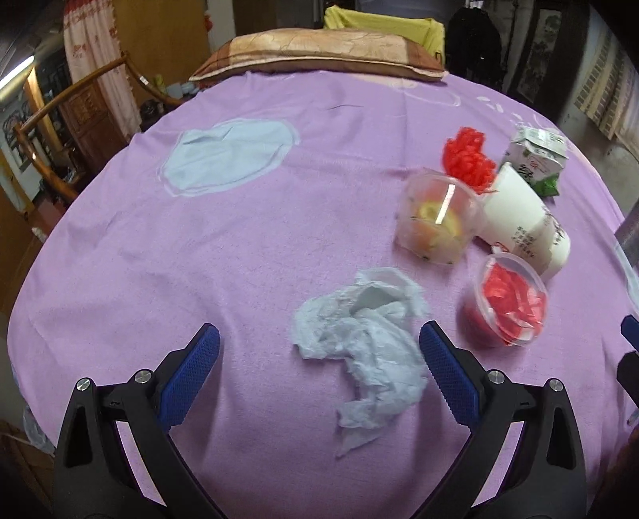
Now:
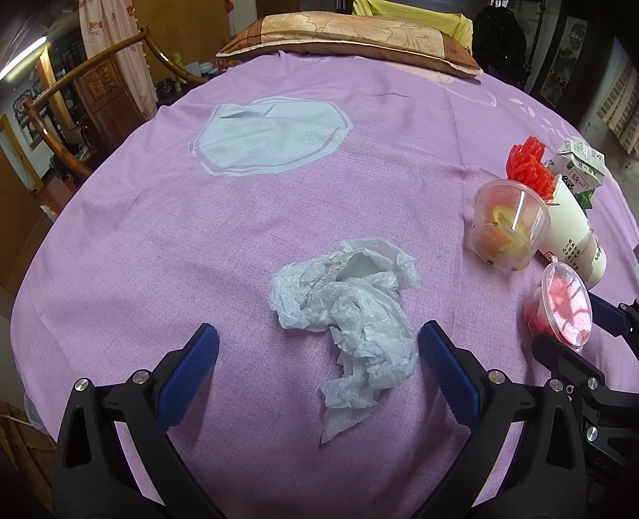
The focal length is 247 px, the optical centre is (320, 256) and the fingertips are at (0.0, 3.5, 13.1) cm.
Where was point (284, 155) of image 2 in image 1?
[232, 175]
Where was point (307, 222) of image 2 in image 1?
[243, 232]
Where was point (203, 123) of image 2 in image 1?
[169, 149]
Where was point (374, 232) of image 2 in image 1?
[301, 237]
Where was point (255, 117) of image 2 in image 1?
[212, 141]
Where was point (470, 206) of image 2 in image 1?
[400, 204]
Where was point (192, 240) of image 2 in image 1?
[153, 253]
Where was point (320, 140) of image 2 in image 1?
[265, 158]
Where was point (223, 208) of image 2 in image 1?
[179, 225]
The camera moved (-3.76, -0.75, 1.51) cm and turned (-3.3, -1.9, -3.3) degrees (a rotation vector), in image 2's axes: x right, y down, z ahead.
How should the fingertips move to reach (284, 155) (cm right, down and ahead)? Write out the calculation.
Match in image 1: (232, 175)
Lens distortion: too large to triangulate
Estimated depth ≈ 18.1 cm
Right of the camera ≈ -2.8 cm
Down from the camera ≈ -7.9 cm
From the fingertips = (right, down, depth) − fingertips = (-2.8, -7.9, 18.1) − (0.0, 3.5, 13.1) = (-2.8, -11.4, 5.0) cm
Is that point where the fingertips would close? no
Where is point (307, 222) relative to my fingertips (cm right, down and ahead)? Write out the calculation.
Match in image 1: (243, 232)
Lens distortion: small
Without the rotation = (243, 232) rotated by (3.3, 1.9, 3.3) degrees = (253, 214)
Parallax in x = 253 − 307 = -54 px
Pixels from centre = 253 − 320 = -67 px
Depth = (focal length × move right − pixels from centre × move ahead) ÷ parallax = (247 × (-3.76) − (-67) × 1.51) ÷ (-54) = (-928.72 − (-101.17)) ÷ (-54) = -827.55 ÷ (-54) = 15.3 cm
Right of the camera = (x − centre x) × depth ÷ focal length = (307 − 320) × 15.3 ÷ 247 = -0.8 cm
Down from the camera = (y − centre y) × depth ÷ focal length = (222 − 256) × 15.3 ÷ 247 = -2.1 cm
From the fingertips = (right, down, depth) − fingertips = (-0.8, -2.1, 15.3) − (0.0, 3.5, 13.1) = (-0.8, -5.6, 2.2) cm
Is that point where the fingertips would close? no
